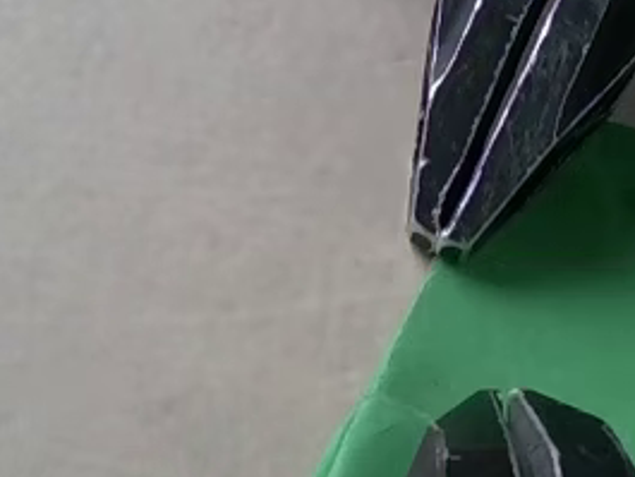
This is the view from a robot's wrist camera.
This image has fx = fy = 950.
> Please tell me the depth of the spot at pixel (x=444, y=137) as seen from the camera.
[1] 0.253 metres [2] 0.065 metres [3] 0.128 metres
[3] 0.128 metres
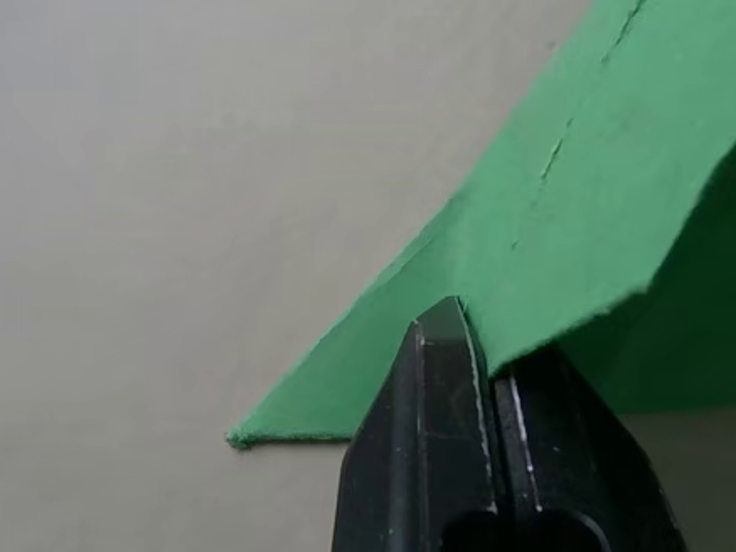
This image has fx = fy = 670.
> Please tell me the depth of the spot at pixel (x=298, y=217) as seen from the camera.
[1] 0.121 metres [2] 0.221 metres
[1] 0.121 metres
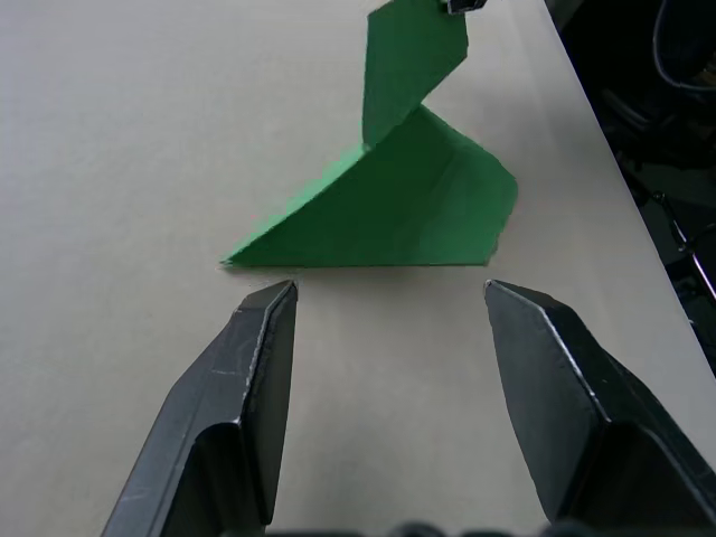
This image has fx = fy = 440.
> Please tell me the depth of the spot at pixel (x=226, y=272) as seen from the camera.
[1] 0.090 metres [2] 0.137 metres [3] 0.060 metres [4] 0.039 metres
[2] 0.137 metres
